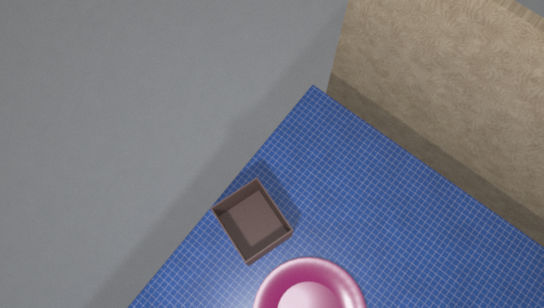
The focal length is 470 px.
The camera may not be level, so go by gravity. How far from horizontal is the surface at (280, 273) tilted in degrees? 9 degrees
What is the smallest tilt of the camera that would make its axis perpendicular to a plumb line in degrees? 74 degrees
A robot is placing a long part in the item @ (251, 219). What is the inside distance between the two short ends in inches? 5 in
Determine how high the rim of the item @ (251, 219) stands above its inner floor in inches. 4 in
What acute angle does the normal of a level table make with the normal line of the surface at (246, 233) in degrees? 0 degrees
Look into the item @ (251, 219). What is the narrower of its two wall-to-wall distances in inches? 4 in
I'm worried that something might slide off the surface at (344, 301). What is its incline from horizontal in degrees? 19 degrees
